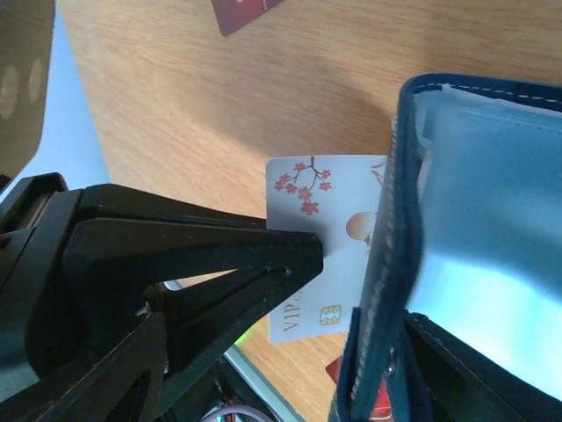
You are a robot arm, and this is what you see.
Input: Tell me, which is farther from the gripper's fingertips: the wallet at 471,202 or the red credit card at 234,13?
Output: the red credit card
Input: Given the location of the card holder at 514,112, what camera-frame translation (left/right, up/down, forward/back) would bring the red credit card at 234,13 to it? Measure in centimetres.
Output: 7.8 centimeters to the right; 6.2 centimeters down; 6.7 centimeters back
